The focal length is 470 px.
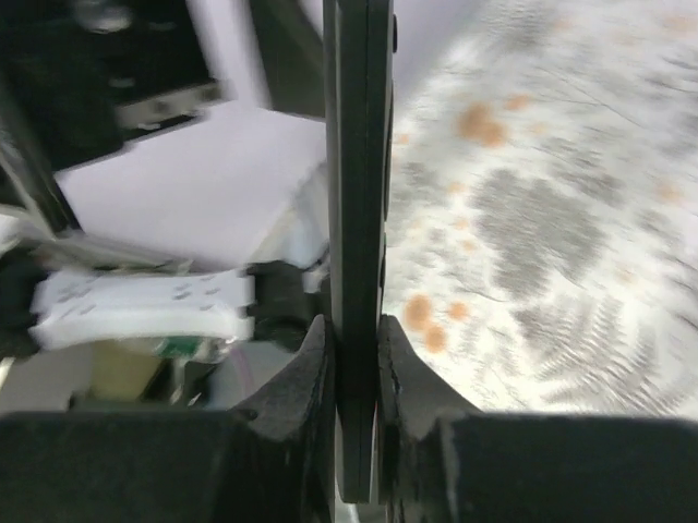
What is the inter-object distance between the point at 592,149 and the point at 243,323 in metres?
0.363

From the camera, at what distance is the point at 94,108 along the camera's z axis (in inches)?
7.15

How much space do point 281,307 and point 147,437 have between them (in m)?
0.465

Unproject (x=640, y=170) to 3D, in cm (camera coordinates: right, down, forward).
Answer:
(22.6, -7.1, 35.8)

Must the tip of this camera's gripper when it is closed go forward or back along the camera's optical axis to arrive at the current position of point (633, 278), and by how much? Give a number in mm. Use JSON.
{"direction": "forward", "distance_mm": 193}

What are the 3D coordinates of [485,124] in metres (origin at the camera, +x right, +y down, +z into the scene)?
(0.146, -0.146, 0.501)

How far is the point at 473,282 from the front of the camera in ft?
1.511

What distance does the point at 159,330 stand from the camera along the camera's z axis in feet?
1.575

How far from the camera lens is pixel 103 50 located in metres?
0.180

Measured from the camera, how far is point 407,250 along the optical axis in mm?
550

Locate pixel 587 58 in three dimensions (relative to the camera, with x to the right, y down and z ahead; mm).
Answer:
(217, -185, 422)

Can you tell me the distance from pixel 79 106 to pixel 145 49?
1.35 inches

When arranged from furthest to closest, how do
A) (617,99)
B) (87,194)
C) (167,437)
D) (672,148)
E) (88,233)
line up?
(88,233) > (87,194) > (617,99) > (672,148) > (167,437)

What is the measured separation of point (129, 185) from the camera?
2.377 feet

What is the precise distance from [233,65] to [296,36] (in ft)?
1.702

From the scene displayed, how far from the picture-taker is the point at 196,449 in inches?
1.29

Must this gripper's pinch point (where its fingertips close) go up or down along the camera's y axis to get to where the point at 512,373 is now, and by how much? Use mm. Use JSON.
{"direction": "down", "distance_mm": 76}

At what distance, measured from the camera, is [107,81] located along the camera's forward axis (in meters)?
0.182

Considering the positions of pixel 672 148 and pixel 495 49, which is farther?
pixel 495 49

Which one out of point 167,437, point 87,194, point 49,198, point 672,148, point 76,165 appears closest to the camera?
point 167,437

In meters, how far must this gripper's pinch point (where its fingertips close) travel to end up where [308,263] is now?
0.579

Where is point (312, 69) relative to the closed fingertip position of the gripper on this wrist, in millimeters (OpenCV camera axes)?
(-16, -90, 23)

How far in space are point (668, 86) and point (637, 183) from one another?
0.260 ft

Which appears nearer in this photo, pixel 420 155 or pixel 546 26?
pixel 546 26

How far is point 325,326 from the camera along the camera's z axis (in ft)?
0.423

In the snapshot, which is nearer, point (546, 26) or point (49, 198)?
point (49, 198)

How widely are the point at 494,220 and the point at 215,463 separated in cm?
45.4
